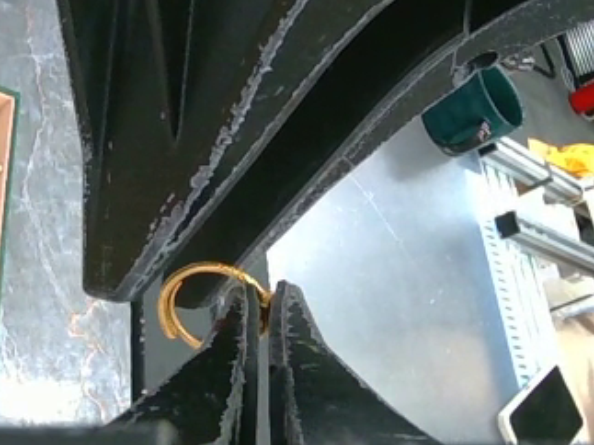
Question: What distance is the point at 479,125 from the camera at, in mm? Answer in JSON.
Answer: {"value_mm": 779}

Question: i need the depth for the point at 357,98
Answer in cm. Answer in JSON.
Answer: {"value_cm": 13.7}

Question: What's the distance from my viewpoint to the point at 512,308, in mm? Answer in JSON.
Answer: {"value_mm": 812}

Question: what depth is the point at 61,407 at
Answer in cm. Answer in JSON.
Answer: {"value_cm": 38.9}

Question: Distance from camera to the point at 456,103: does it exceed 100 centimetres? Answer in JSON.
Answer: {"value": false}

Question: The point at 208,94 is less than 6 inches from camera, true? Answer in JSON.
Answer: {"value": true}

